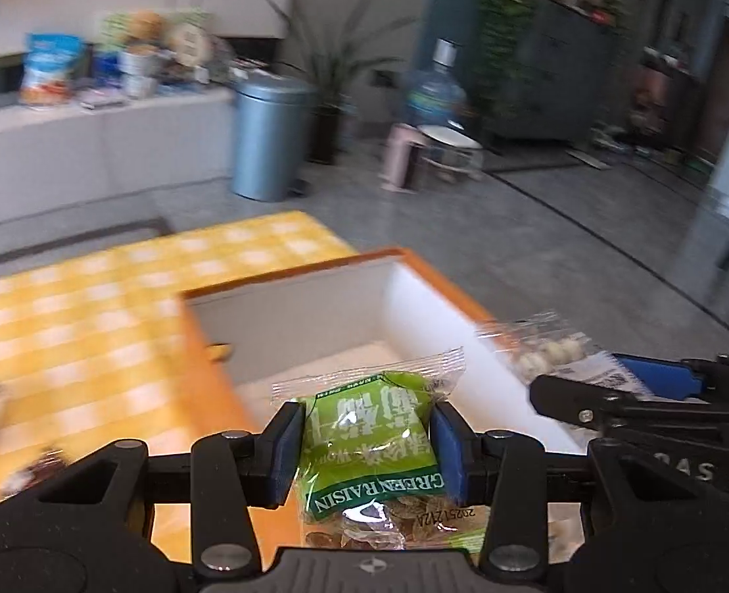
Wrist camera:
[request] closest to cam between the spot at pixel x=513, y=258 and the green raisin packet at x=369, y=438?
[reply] green raisin packet at x=369, y=438
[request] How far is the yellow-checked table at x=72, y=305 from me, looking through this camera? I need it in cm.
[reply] 45.0
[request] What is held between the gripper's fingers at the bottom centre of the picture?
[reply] It is a green packet labelled as green raisins.
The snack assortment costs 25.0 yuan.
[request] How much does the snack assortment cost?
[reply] 25.0 yuan
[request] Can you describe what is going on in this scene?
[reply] A black gripper is holding a packaged snack near an open box with orange edges on a table with a checked covering. Another gripper on the right holds a clear packet. Behind them is a room with a grey floor, some plants, a bin and a ledge with assorted items.
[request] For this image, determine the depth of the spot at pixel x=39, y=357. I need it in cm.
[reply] 38.5
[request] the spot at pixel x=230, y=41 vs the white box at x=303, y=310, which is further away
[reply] spot at pixel x=230, y=41
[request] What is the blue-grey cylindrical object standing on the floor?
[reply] It looks like a trash bin with a lid.
